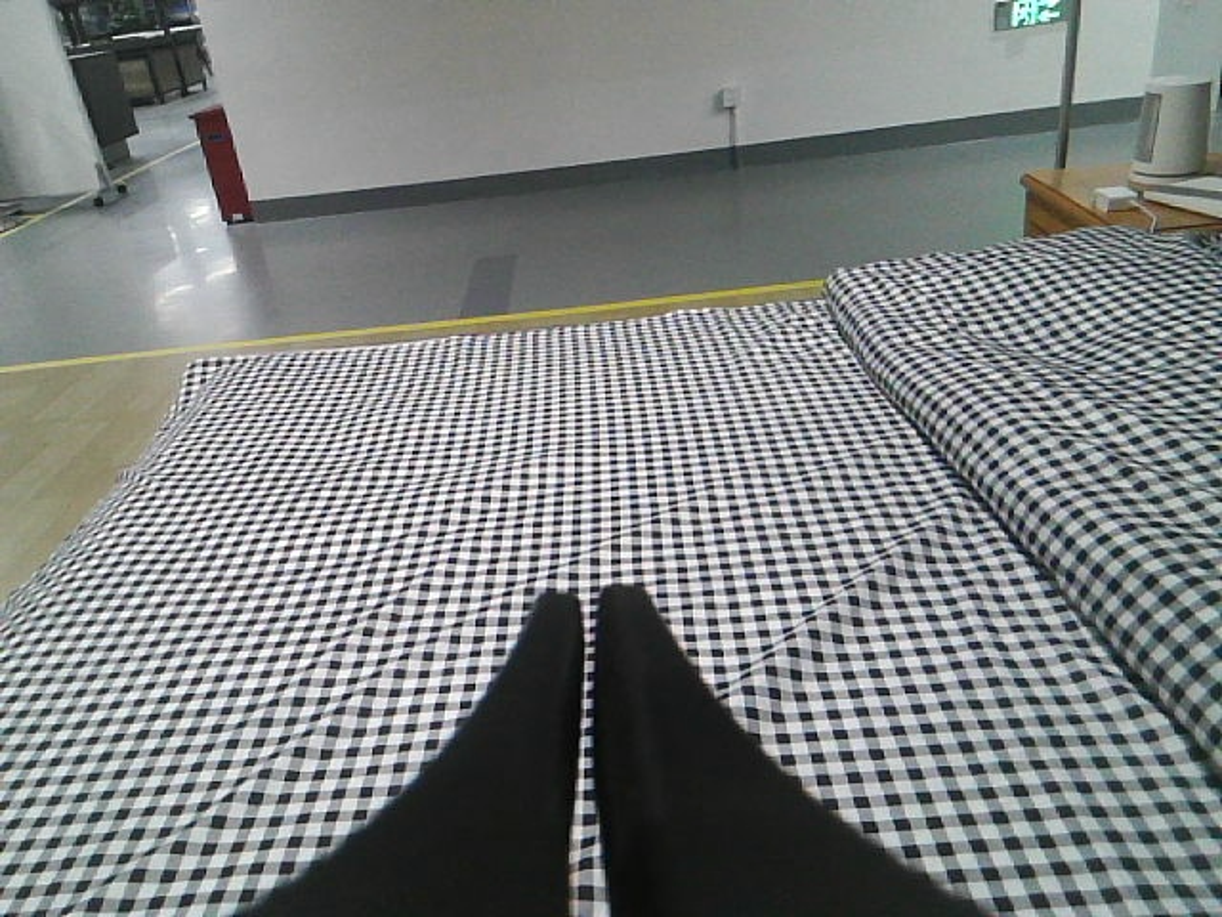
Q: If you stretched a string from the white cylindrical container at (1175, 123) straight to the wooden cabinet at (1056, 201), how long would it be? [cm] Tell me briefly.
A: Roughly 23.3 centimetres in a straight line.
